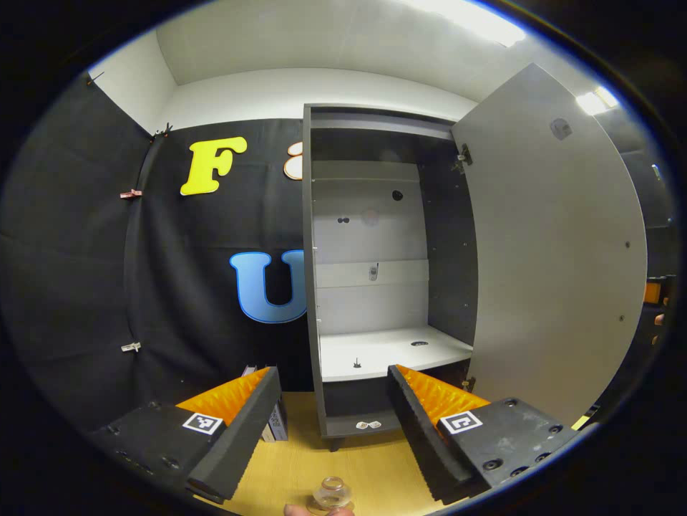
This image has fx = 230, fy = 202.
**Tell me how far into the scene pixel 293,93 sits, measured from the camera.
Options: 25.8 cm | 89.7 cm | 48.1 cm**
89.7 cm

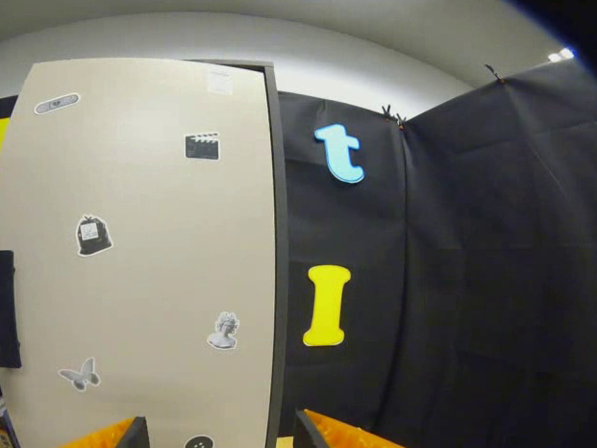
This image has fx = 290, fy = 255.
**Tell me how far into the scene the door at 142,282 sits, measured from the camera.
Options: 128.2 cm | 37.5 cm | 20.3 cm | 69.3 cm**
20.3 cm

